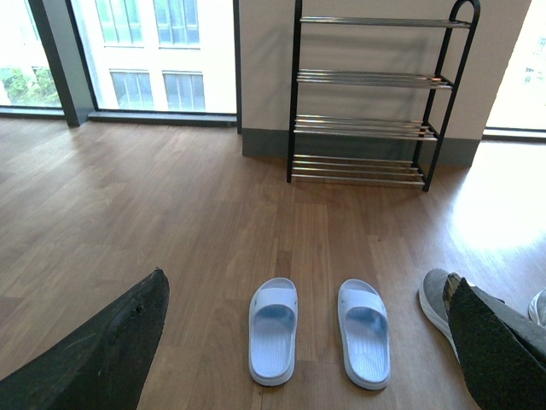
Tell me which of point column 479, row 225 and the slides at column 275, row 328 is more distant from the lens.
point column 479, row 225

